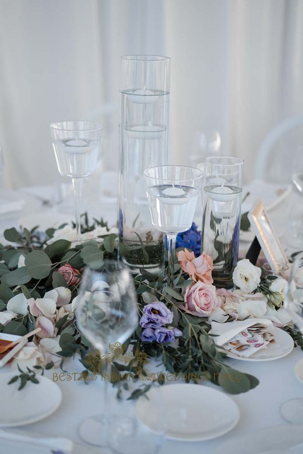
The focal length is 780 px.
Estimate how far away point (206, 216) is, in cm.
141.6
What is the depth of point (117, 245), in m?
1.493
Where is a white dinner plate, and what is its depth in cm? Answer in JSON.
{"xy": [190, 411], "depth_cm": 111.5}
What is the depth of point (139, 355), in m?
1.232
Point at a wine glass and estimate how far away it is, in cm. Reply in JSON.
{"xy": [105, 324], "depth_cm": 107.4}
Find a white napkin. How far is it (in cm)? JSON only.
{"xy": [240, 326], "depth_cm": 127.3}
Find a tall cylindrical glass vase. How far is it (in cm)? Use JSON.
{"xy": [140, 155], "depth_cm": 145.0}
